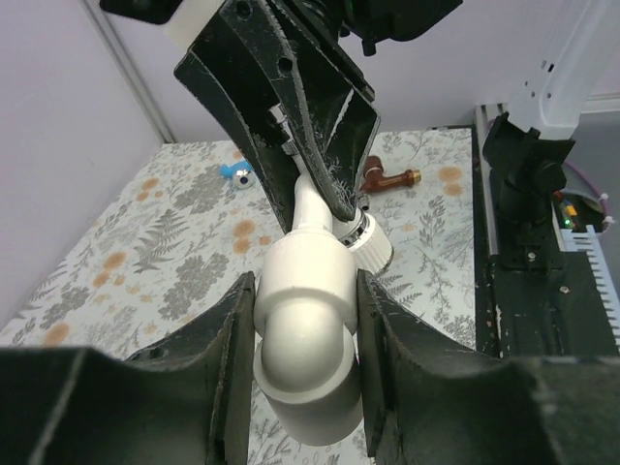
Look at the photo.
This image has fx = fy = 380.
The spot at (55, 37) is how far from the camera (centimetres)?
~68.7 cm
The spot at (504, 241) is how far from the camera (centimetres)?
~49.7 cm
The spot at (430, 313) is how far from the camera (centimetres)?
~46.2 cm
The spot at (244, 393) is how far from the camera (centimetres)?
~10.4 cm
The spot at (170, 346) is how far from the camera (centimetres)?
~8.0 cm
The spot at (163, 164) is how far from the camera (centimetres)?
~85.9 cm
